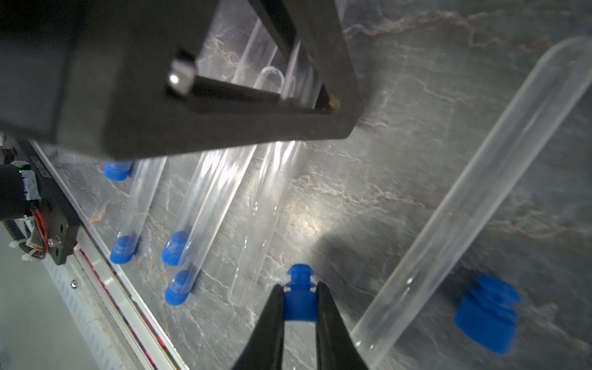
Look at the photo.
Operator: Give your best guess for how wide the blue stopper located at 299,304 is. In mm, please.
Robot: 13 mm.
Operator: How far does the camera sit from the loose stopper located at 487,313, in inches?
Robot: 2.9 in.
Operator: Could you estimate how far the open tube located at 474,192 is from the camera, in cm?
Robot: 8.1 cm.
